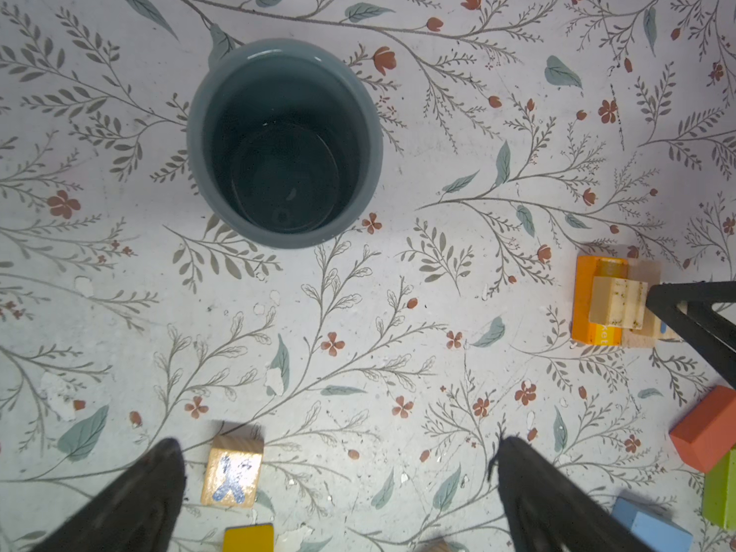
Is 10 centimetres more than the distance from the fingertips to the teal cup near <282, 143>? True or false?
False
